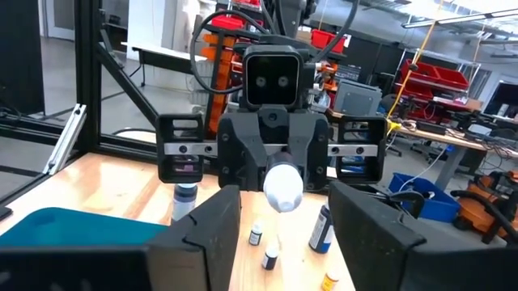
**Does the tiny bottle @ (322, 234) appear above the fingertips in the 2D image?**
No.

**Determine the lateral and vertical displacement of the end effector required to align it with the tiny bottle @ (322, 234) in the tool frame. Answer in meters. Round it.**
The in-plane displacement from the gripper axis to the tiny bottle @ (322, 234) amounts to 0.09 m to the right and 0.23 m down.

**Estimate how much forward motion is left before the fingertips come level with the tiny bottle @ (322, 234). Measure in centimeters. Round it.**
Still 25 cm.

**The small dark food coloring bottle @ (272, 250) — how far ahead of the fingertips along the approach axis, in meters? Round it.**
That'd be 0.20 m.

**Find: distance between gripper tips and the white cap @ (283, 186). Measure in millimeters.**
3 mm, roughly.

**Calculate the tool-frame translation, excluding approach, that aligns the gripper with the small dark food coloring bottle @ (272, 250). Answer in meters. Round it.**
It's 0.01 m to the right and 0.21 m down in the gripper's frame.

